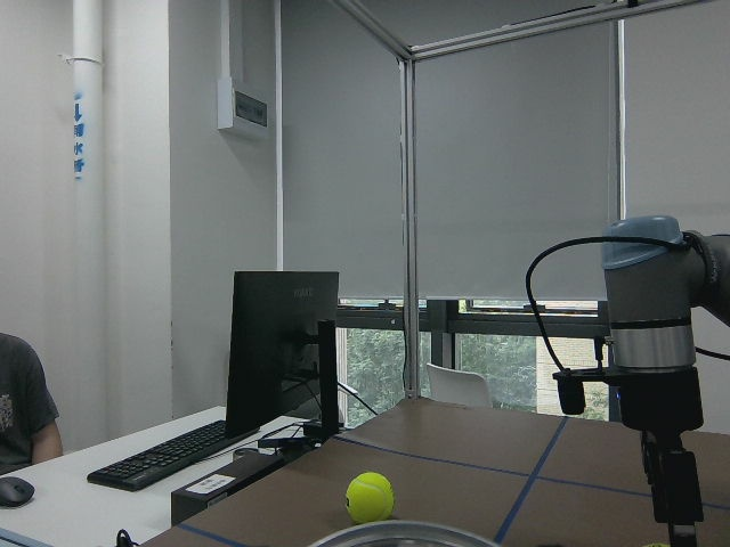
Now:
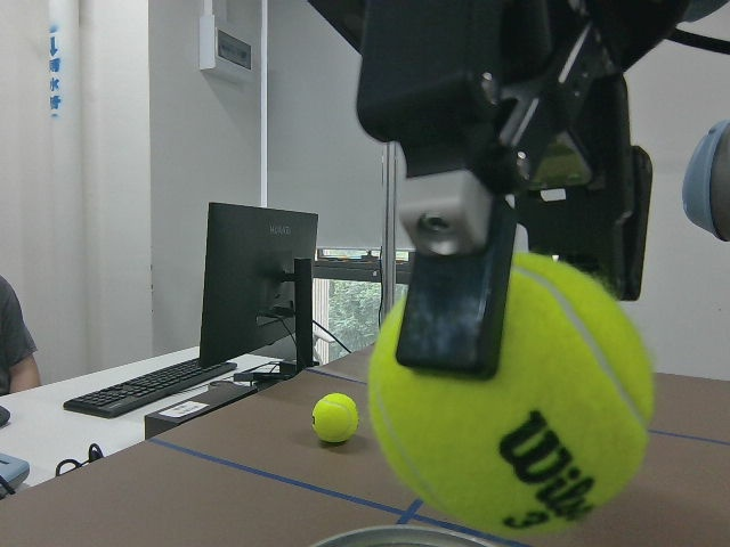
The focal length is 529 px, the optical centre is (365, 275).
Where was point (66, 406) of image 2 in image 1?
[90, 478]
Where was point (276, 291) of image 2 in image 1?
[300, 353]
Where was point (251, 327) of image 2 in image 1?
[276, 392]
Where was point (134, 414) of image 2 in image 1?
[158, 486]
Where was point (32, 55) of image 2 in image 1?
[57, 121]
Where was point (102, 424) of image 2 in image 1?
[126, 499]
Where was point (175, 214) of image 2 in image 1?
[194, 270]
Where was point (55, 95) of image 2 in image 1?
[79, 158]
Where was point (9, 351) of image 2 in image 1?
[32, 418]
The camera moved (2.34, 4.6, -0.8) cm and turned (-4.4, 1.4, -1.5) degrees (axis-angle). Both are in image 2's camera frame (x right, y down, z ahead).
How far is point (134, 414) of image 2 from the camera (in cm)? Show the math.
Match in image 1: (158, 486)
Lens distortion: small
With the camera's turn undone = (158, 486) rotated by (4.4, -1.4, 1.5) degrees = (144, 437)
Shift in y = 437 − 414 = 23 px
Pixels from centre = 437 − 275 = 162 px
Depth = (focal length × move down − pixels from centre × move ahead) ÷ shift = (529 × 4.6 − 162 × (-0.8)) ÷ 23 = (2433.4 − (-129.6)) ÷ 23 = 2563 ÷ 23 = 111.4 cm
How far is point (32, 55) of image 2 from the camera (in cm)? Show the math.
Match in image 1: (57, 121)
Lens distortion: small
With the camera's turn undone = (57, 121) rotated by (4.4, -1.4, 1.5) degrees = (36, 65)
Shift in y = 65 − 55 = 10 px
Pixels from centre = 65 − 275 = -210 px
Depth = (focal length × move down − pixels from centre × move ahead) ÷ shift = (529 × 4.6 − (-210) × (-0.8)) ÷ 10 = (2433.4 − 168) ÷ 10 = 2265.4 ÷ 10 = 226.5 cm
